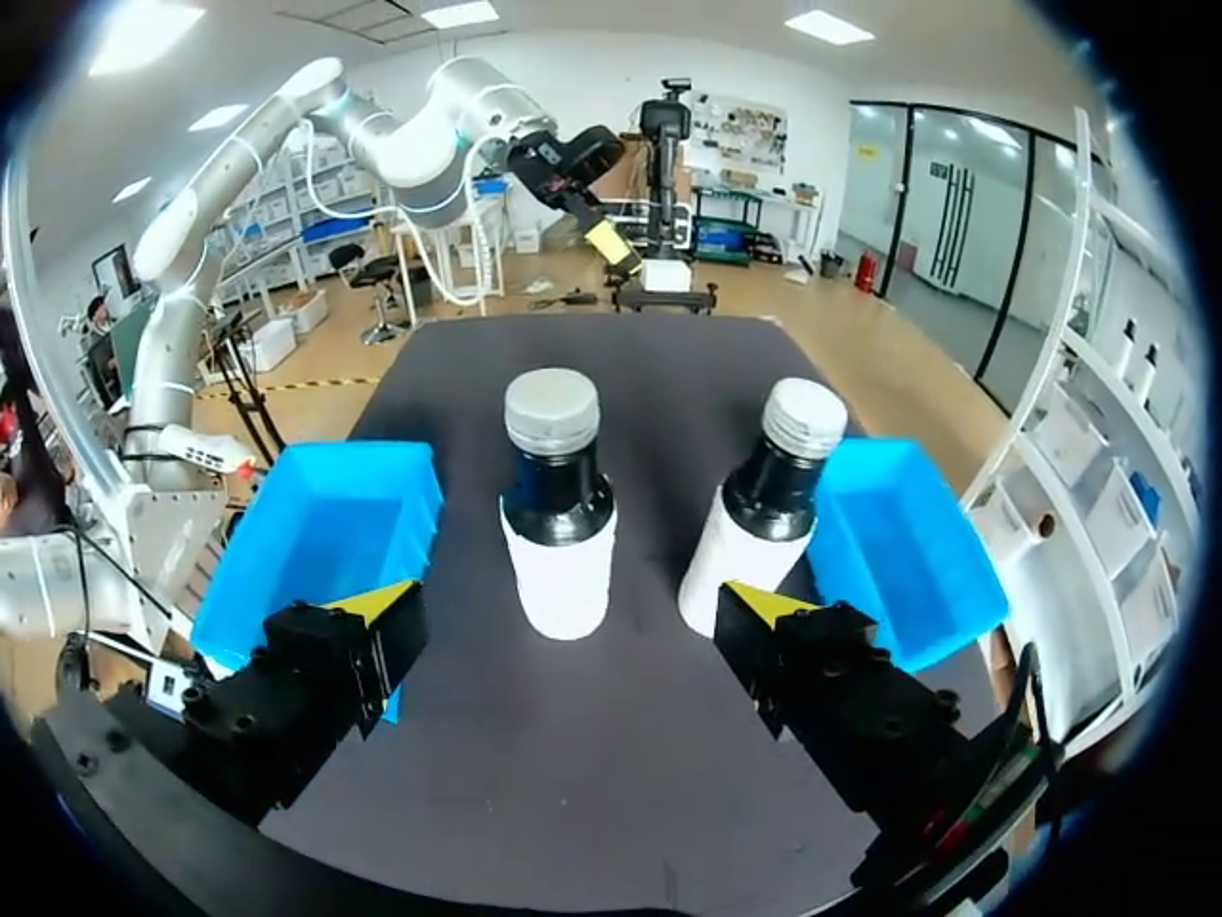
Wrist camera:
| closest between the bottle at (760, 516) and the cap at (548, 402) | the cap |
